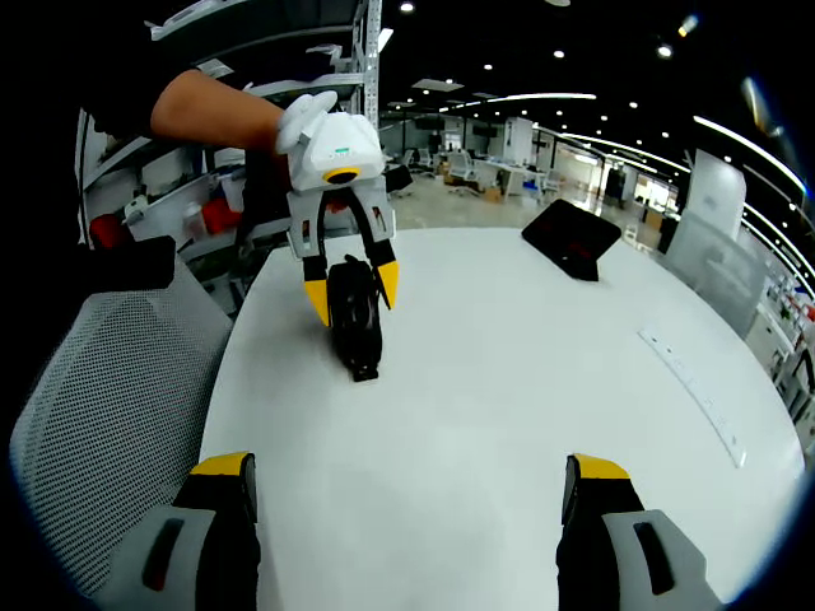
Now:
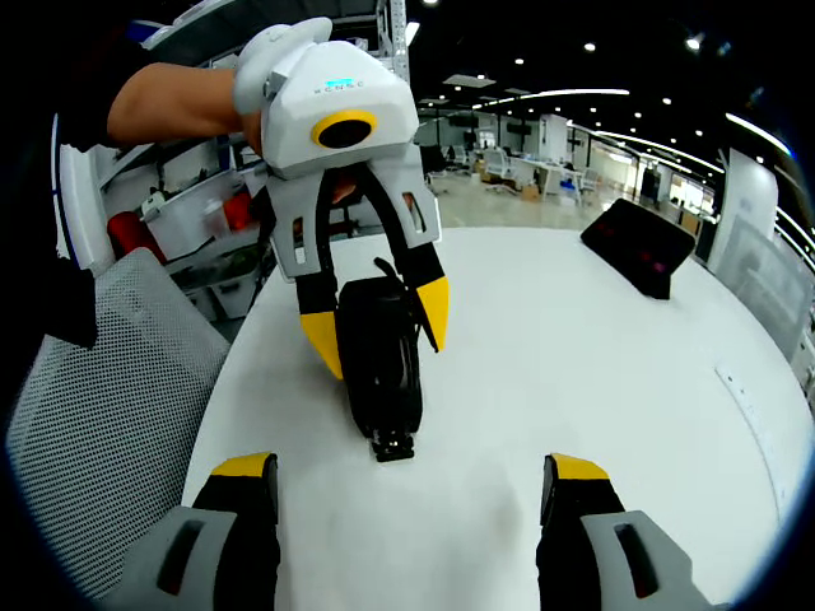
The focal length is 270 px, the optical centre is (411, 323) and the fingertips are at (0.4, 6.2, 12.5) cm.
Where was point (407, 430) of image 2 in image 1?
[372, 358]
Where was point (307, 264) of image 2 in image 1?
[311, 249]
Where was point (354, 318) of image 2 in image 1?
[338, 285]
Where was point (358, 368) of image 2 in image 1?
[343, 312]
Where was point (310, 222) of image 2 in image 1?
[313, 223]
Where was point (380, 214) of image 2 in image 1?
[357, 219]
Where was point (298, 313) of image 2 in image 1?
[303, 281]
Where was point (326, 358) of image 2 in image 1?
[319, 311]
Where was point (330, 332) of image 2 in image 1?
[323, 293]
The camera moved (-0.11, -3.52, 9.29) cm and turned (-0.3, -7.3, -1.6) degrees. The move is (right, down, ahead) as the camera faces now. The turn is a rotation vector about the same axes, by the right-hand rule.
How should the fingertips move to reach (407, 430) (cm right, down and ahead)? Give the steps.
Match in image 1: (372, 358)
Lens distortion: too large to triangulate
Estimated depth ≈ 15.5 cm
Right of the camera ≈ -0.2 cm
Down from the camera ≈ 6.5 cm
Offset = (right, down, depth) − fingertips = (-0.2, 6.5, 15.5) − (0.4, 6.2, 12.5) = (-0.6, 0.3, 3.0) cm
Between the fingers? no
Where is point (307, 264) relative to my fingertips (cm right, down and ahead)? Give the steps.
Match in image 1: (311, 249)
Lens distortion: too large to triangulate
Estimated depth ≈ 14.3 cm
Right of the camera ≈ -5.9 cm
Down from the camera ≈ -3.4 cm
Offset = (right, down, depth) − fingertips = (-5.9, -3.4, 14.3) − (0.4, 6.2, 12.5) = (-6.3, -9.6, 1.8) cm
Between the fingers? no
